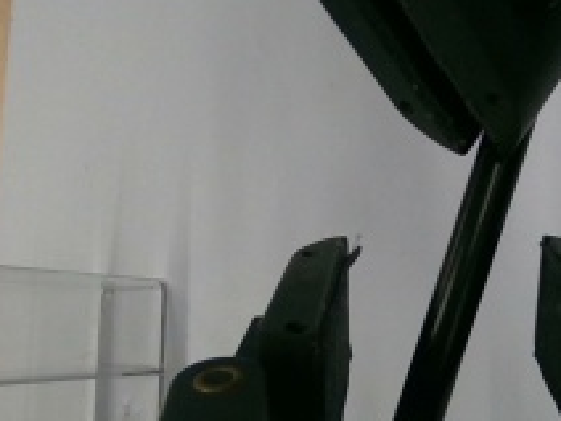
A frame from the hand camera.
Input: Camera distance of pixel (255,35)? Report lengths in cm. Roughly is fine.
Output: 26 cm.
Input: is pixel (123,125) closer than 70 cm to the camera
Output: Yes.
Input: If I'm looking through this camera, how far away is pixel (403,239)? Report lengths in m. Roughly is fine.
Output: 0.19 m.
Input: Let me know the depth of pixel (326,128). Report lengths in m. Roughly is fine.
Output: 0.23 m.
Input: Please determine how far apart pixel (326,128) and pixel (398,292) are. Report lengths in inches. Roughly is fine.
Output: 3 in.
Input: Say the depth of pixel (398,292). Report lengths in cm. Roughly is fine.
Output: 19 cm.
